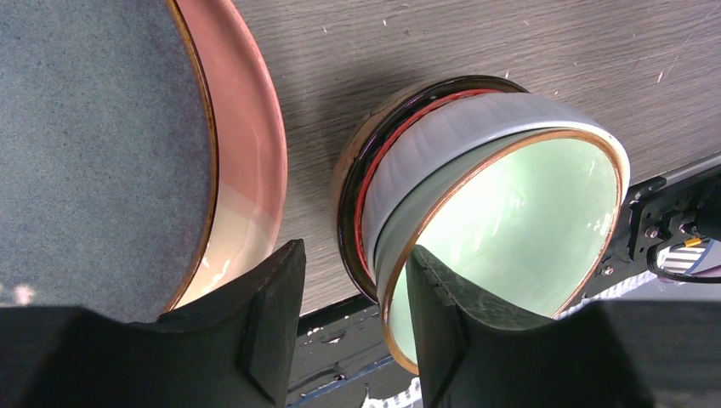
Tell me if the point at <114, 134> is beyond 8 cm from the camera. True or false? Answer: true
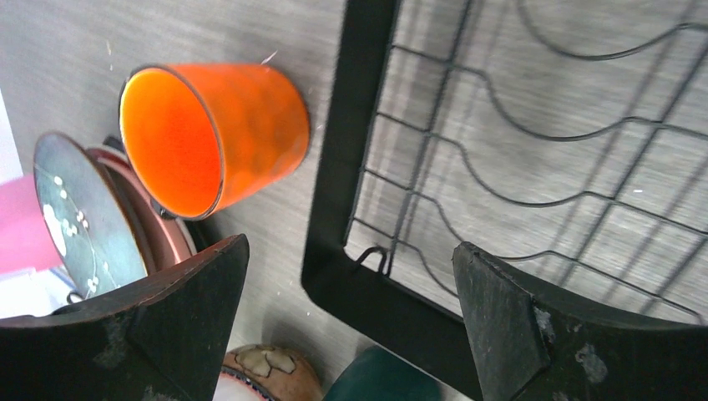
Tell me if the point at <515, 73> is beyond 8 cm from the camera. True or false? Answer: true
